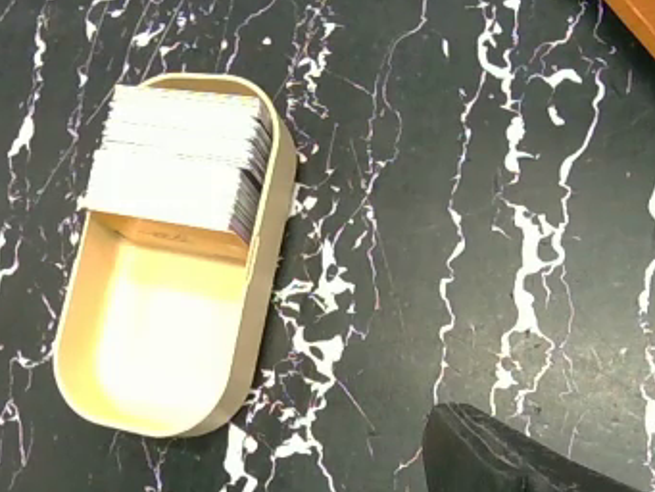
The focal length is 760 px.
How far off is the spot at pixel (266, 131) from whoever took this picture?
37.7 cm
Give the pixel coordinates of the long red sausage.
Long red sausage not found
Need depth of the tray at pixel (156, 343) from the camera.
41.0 cm
